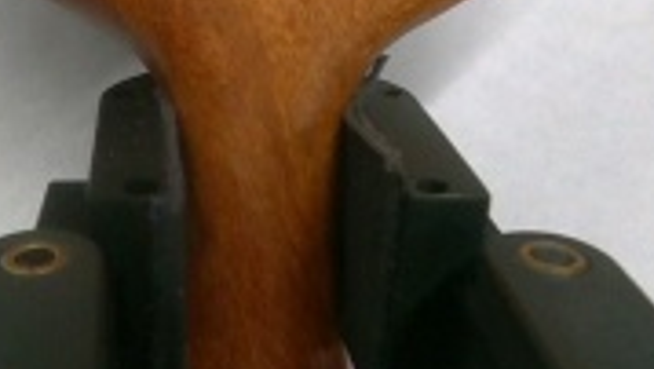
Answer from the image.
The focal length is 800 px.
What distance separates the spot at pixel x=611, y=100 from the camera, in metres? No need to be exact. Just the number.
0.15

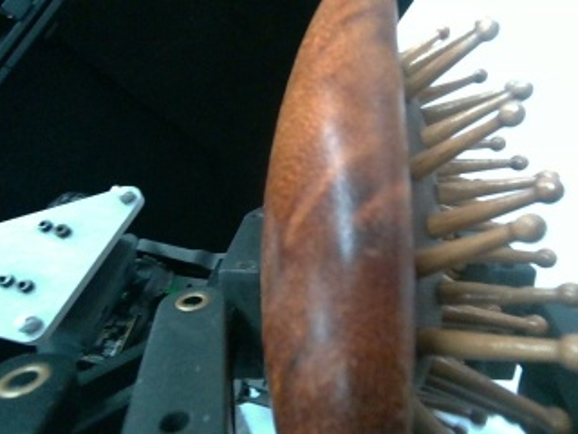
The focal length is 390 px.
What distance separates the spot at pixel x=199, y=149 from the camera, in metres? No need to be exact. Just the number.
1.18

